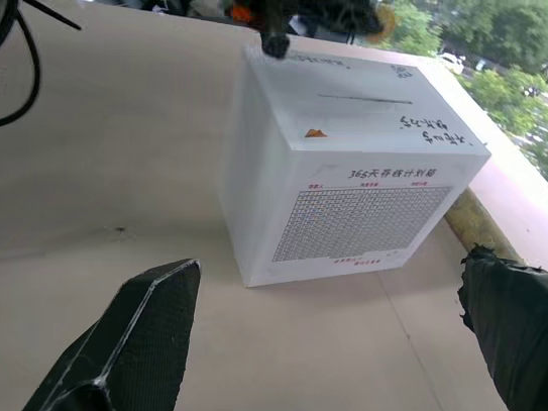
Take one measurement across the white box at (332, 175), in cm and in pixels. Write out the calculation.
True size ≈ 20.4 cm
Endpoints: (223, 163), (462, 191)
Size in pixels = √((462 − 223)² + (191 − 163)²) = 241 px
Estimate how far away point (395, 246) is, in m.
0.363
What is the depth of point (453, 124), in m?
0.325
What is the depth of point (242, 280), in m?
0.319
